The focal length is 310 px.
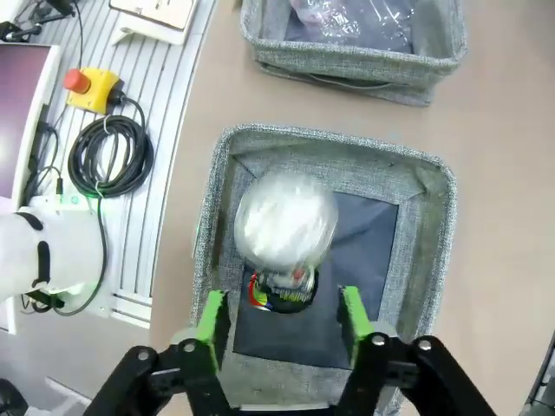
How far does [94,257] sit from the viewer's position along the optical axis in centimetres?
45.8

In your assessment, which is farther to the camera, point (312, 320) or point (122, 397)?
point (312, 320)

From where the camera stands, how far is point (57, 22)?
0.496 m

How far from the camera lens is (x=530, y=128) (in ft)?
1.060

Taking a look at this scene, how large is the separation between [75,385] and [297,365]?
1636 mm

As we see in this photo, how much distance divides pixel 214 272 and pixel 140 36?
0.475 meters

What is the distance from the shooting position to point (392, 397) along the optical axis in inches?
10.78

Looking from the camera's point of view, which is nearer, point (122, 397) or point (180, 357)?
point (122, 397)

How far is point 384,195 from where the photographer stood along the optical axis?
32.6cm

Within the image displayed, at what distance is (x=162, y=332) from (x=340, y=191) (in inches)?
10.79

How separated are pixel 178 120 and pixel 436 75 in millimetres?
398

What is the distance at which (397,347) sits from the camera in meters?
0.095

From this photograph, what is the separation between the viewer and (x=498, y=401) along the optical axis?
0.327m

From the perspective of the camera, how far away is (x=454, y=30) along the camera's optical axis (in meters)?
0.228

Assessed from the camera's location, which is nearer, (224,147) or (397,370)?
(397,370)

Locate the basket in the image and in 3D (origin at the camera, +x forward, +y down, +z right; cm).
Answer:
(329, 143), at (26.8, -6.3, 4.6)

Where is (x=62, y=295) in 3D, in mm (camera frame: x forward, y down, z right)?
(470, 151, -403)

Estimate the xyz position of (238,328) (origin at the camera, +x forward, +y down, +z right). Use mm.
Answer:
(342, 130, -45)
